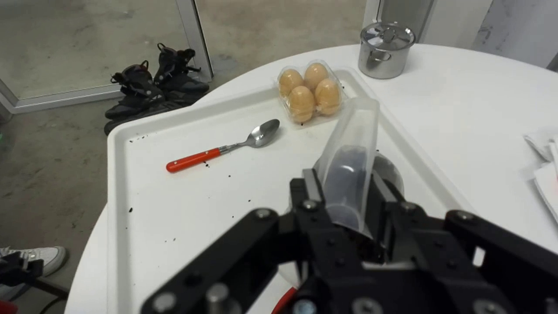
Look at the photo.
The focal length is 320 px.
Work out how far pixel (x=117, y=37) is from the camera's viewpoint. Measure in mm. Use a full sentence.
The camera is separated from pixel (x=117, y=37) by 2264 mm.

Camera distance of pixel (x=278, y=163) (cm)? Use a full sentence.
Pixel (x=278, y=163) sits 49.7 cm from the camera.

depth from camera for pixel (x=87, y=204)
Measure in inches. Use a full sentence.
From where the picture was taken, pixel (x=87, y=204) is about 57.5 in away.

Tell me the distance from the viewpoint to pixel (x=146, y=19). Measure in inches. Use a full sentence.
From the lens, pixel (x=146, y=19) is about 89.5 in away.

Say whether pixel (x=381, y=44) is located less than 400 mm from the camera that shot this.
No

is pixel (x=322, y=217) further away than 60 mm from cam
Yes

